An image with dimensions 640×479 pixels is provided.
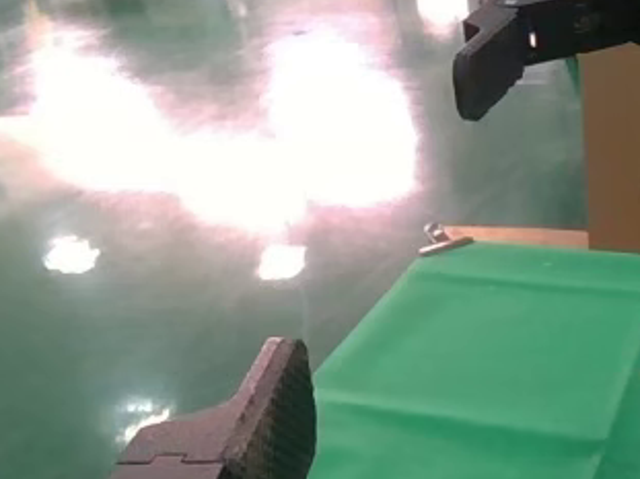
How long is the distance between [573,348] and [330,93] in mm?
3334

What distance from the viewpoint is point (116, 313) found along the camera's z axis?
2.802m

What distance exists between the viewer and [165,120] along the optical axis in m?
4.114

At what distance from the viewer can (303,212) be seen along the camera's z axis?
3203mm

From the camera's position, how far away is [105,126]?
4.122 meters

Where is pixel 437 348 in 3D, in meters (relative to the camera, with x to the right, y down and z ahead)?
(0.131, 0.121, 0.990)

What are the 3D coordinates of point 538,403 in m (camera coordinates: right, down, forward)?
(0.217, 0.164, 0.870)

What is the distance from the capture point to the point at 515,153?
3.422 metres

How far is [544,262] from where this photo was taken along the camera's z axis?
43.84 inches

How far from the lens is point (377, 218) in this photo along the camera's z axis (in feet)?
10.144

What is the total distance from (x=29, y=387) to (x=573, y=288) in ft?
6.057

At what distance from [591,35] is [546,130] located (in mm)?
3370

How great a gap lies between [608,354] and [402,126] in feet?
9.502

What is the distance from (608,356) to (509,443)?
17.0cm

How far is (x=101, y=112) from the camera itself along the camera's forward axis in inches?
167.58

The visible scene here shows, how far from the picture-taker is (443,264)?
1144mm

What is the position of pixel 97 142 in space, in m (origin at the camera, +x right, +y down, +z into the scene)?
(-0.848, -0.376, 3.951)
